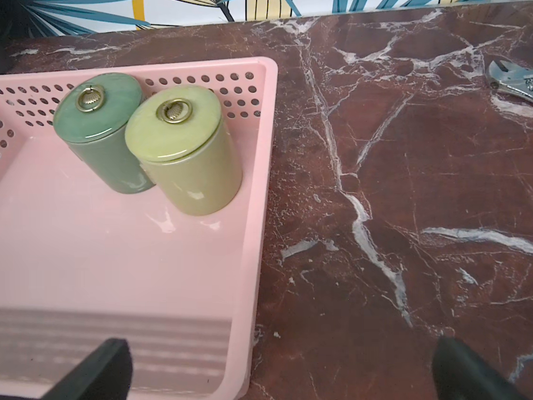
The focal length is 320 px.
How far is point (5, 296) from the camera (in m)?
0.288
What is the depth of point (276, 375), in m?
0.230
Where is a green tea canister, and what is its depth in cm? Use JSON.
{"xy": [95, 108], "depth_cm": 27.1}
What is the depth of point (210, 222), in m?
0.303
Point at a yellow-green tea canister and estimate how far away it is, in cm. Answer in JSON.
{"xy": [178, 138], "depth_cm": 24.1}
